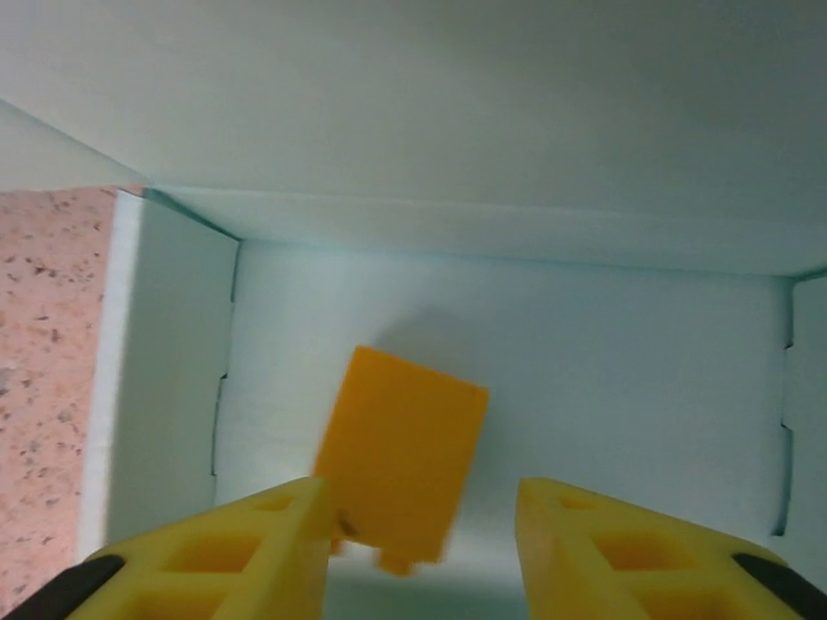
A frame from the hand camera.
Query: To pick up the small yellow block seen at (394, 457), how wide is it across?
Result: about 3.1 cm
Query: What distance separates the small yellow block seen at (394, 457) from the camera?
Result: about 10.8 cm
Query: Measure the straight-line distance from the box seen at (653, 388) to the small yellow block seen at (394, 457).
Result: about 6.8 cm
